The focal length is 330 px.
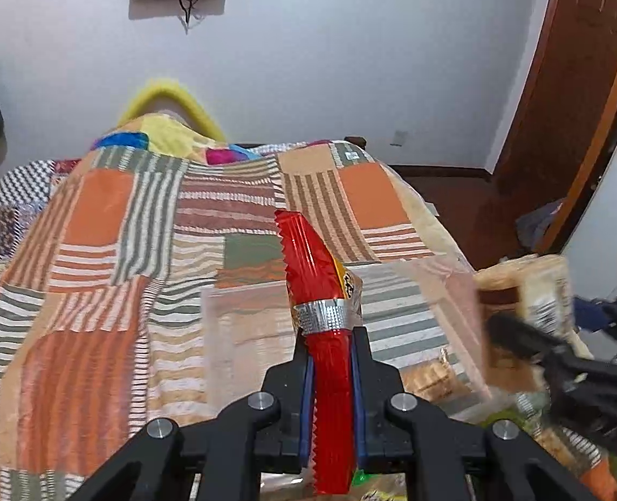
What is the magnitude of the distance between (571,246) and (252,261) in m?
1.291

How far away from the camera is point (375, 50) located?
1.427 meters

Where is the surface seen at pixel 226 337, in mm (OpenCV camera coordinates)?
(-84, 88, 323)

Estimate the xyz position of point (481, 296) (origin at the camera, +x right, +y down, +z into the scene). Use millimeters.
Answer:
(94, 26, 163)

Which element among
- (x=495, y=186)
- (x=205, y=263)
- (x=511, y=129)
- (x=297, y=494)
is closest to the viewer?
(x=297, y=494)

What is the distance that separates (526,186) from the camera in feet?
5.934

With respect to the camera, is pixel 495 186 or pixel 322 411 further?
pixel 495 186

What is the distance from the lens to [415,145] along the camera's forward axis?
1.891 meters

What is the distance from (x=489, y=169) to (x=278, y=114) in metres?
1.599

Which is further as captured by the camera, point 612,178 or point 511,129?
point 511,129

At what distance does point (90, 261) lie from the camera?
468 mm

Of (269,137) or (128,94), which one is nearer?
(128,94)

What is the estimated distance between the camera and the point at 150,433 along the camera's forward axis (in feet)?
0.206

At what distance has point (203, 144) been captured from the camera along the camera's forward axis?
0.782 meters

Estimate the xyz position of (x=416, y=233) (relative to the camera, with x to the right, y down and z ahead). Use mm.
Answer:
(193, -31, 576)

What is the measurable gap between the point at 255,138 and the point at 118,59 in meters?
0.802

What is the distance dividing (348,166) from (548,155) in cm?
169.9

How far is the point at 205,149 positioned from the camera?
768mm

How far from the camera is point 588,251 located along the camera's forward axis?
96.8 centimetres

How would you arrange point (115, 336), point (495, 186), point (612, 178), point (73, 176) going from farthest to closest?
point (495, 186) > point (612, 178) > point (73, 176) > point (115, 336)

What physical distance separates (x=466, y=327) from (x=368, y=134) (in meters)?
1.608

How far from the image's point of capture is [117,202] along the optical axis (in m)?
0.546
